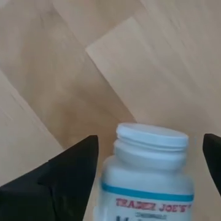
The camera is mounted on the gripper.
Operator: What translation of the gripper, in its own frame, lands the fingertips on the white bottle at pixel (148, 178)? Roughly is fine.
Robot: left: 0 centimetres, down: 1 centimetre, back: 2 centimetres
